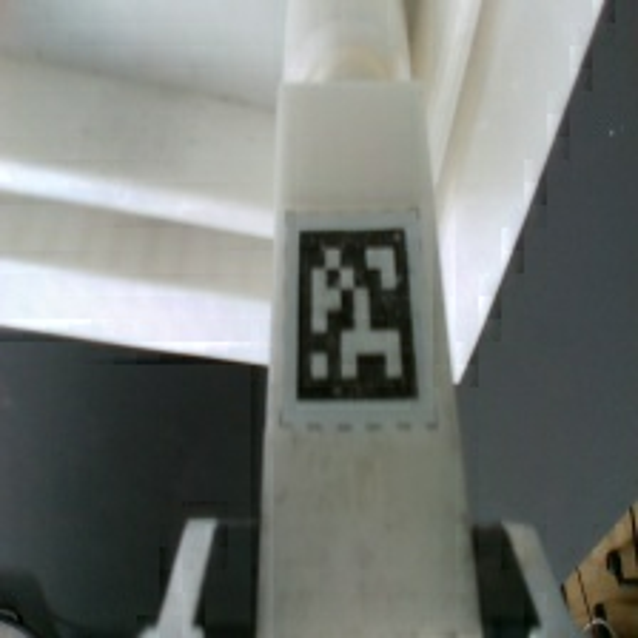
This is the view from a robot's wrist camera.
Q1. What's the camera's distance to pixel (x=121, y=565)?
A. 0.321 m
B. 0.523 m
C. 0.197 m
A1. A. 0.321 m

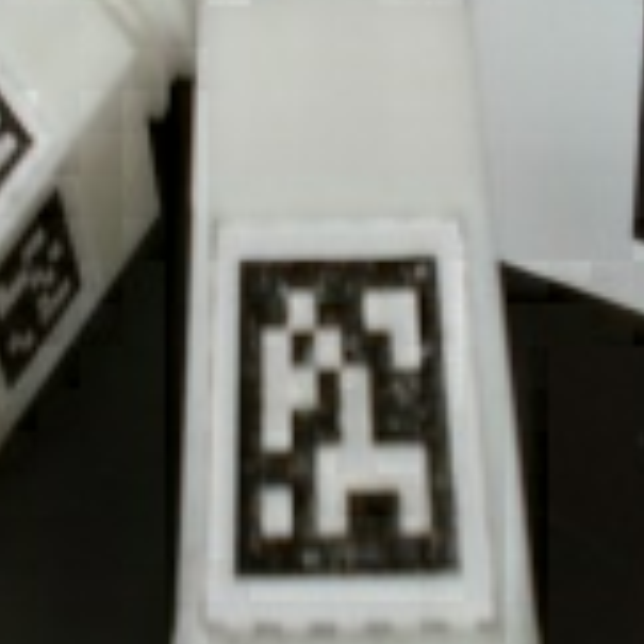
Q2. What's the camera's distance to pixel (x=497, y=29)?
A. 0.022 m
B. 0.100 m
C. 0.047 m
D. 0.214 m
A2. D. 0.214 m

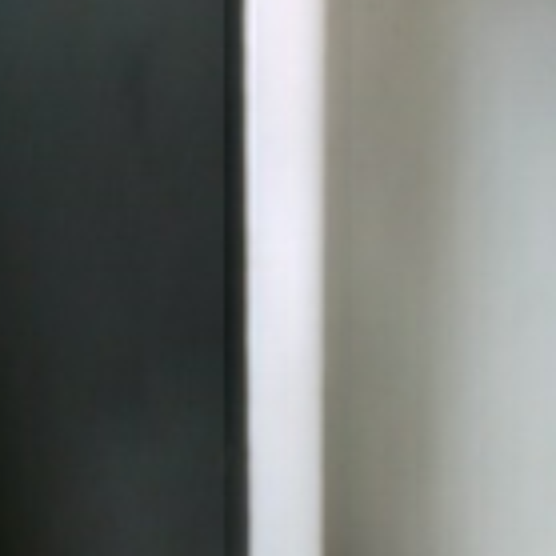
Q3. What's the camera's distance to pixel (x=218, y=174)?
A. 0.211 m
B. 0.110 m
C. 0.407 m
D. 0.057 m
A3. B. 0.110 m

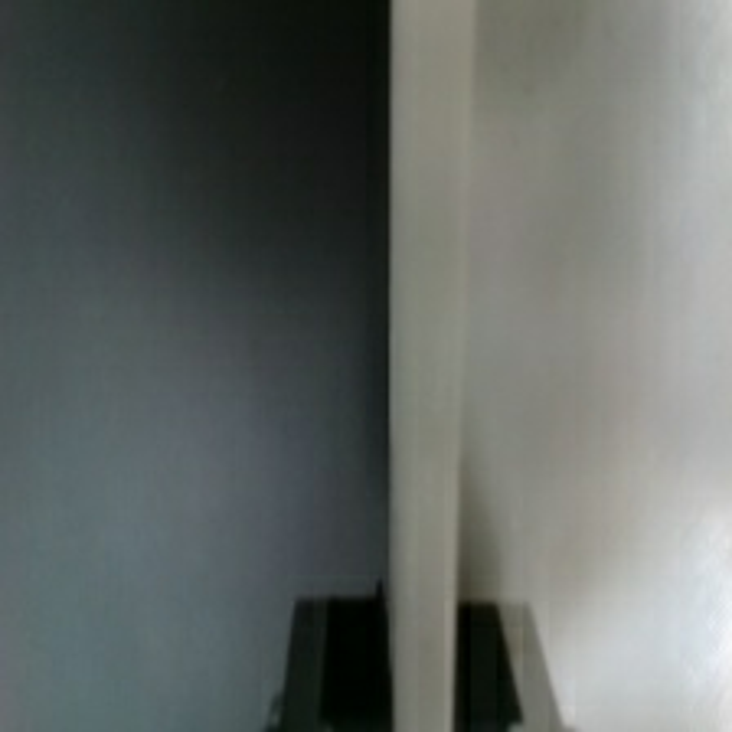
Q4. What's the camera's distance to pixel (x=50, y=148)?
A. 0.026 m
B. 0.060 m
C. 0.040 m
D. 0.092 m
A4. D. 0.092 m

